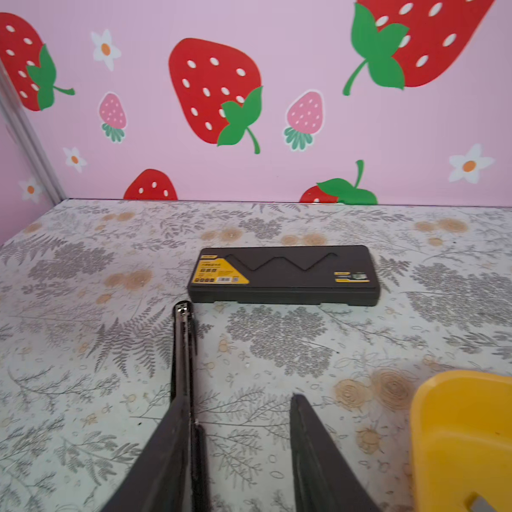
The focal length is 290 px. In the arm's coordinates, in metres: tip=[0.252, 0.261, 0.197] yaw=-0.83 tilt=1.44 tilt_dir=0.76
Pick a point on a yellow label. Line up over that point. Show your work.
Yellow label: pixel (214, 271)
Spot straight below the gripper: below the image
Error right in the image ≈ -0.055 m
Error up in the image ≈ 0.269 m
Image right, in the arm's axes = (cos(yaw), sin(yaw)) = (cos(-0.83), sin(-0.83)) = (0.675, -0.738)
Image up, in the arm's axes = (-sin(yaw), cos(yaw)) = (0.738, 0.675)
Move = error right · image right + error up · image up = -0.055 · (0.675, -0.738) + 0.269 · (0.738, 0.675) = (0.161, 0.222) m
Goal = tip + move = (0.252, 0.261) + (0.161, 0.222) = (0.413, 0.483) m
Length of the move = √(0.161² + 0.222²) = 0.274 m
Lined up before the move (within 0.02 m)? 0.274 ≥ 0.02, so no
